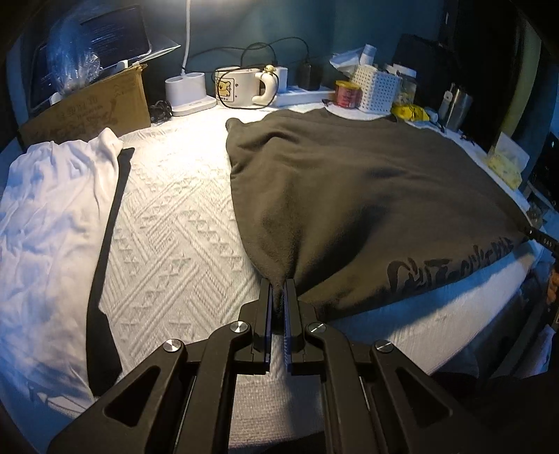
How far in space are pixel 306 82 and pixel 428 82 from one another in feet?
1.720

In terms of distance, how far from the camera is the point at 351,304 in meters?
0.135

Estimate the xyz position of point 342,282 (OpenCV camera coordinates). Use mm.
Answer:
(47, 37, 148)

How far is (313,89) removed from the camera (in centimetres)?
41.8

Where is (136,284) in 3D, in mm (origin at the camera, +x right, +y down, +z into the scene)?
(-117, 44, 144)

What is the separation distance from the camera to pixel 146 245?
169mm

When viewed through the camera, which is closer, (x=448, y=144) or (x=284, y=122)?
(x=284, y=122)

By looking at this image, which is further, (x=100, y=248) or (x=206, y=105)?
(x=206, y=105)

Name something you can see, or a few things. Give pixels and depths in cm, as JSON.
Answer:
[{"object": "printed lettering", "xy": [447, 262], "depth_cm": 15.5}, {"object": "worktop", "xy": [168, 217], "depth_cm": 19.1}]

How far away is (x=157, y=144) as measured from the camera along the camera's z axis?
0.277 metres

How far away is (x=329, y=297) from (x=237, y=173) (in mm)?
159

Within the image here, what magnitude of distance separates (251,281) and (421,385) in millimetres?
135

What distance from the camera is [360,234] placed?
17.5 cm

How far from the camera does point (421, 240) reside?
0.590ft

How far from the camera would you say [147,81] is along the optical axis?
31.6 centimetres

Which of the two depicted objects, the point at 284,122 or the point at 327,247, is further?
the point at 284,122

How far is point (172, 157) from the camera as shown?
0.255 m

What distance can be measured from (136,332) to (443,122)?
2.779ft
